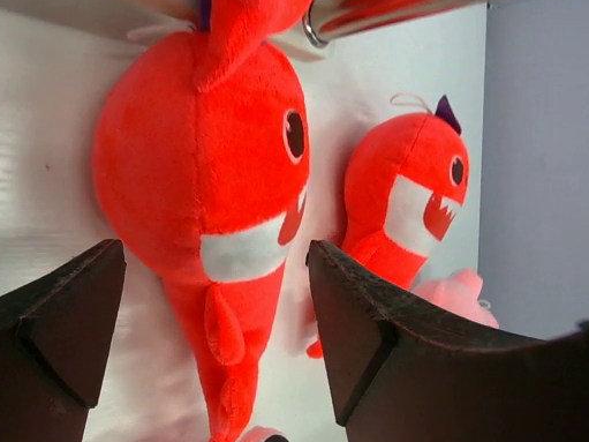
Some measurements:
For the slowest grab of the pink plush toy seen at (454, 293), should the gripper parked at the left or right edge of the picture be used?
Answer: Left
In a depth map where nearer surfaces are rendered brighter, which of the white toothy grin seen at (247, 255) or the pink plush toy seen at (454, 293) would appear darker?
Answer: The pink plush toy
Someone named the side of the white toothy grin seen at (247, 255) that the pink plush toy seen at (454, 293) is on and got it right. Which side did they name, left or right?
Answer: Right
